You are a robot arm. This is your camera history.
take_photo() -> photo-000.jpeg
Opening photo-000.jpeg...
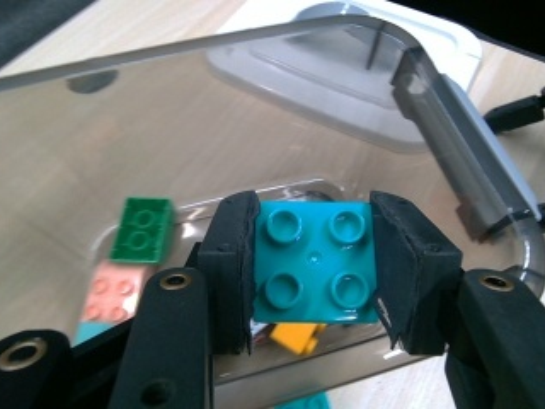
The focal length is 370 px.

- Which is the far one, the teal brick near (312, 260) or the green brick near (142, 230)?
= green brick
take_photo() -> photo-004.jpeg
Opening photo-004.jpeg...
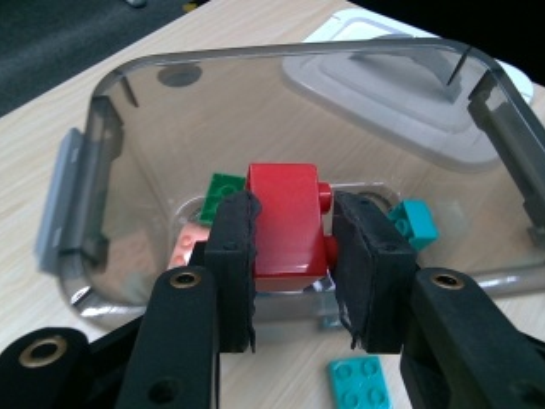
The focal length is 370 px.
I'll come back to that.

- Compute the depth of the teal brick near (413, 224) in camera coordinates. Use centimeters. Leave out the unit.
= 27
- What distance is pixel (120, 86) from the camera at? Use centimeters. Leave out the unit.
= 21
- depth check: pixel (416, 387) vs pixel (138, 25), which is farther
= pixel (138, 25)
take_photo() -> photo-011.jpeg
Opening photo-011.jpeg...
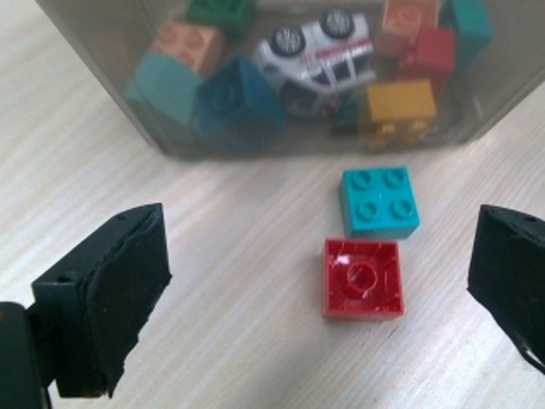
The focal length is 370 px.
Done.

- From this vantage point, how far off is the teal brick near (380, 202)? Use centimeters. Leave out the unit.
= 17
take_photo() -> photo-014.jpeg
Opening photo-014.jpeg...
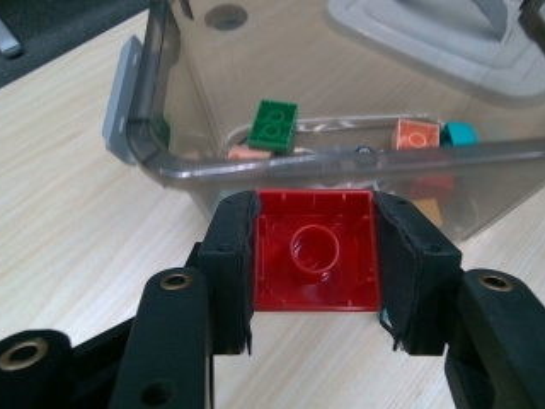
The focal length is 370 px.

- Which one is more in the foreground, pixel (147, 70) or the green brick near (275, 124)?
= pixel (147, 70)
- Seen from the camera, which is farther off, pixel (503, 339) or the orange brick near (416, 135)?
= orange brick near (416, 135)
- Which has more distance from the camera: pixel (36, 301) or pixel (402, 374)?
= pixel (36, 301)
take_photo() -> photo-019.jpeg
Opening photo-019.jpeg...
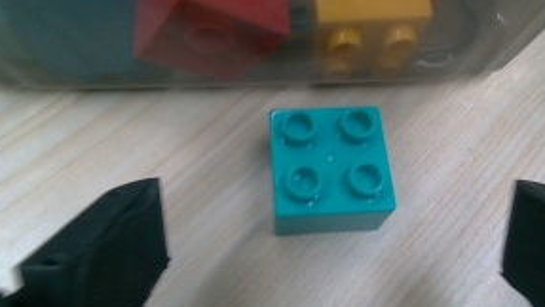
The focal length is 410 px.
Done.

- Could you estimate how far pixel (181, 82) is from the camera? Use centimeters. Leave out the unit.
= 14
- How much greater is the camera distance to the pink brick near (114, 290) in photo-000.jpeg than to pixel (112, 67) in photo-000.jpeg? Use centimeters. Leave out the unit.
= 5
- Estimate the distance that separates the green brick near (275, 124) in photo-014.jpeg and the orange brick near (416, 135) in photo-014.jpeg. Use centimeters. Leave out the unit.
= 11
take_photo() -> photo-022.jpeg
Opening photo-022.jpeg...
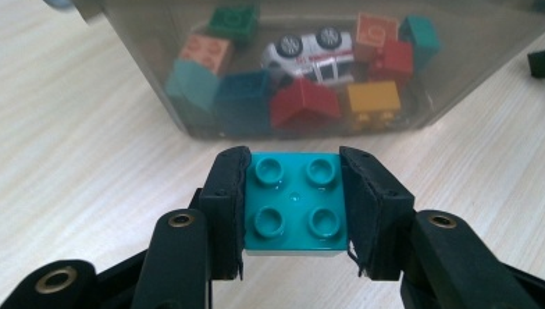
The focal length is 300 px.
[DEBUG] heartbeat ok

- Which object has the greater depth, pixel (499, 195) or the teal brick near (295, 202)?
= pixel (499, 195)
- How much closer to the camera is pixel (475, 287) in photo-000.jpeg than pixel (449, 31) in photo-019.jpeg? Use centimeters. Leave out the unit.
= 5
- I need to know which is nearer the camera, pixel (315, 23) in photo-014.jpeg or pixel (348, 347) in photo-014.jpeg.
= pixel (348, 347) in photo-014.jpeg
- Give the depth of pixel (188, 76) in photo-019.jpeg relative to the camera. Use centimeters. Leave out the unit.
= 14
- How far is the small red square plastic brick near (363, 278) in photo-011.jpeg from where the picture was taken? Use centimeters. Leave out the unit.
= 16
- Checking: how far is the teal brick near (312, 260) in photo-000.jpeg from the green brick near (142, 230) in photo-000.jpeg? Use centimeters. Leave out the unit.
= 18
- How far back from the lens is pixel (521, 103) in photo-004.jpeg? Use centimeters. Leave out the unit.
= 21
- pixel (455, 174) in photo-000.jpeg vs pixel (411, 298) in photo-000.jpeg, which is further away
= pixel (455, 174) in photo-000.jpeg
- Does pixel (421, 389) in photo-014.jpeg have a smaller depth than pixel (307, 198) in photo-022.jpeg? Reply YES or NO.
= NO
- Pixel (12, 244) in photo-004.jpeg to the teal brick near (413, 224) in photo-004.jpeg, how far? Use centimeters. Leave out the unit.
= 31
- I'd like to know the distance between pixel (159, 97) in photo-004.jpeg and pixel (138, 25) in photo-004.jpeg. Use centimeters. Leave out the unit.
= 159
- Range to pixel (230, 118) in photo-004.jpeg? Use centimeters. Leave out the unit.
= 27
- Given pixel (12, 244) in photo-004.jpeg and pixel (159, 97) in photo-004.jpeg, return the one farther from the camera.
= pixel (12, 244) in photo-004.jpeg
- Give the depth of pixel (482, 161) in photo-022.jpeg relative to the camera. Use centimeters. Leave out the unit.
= 22
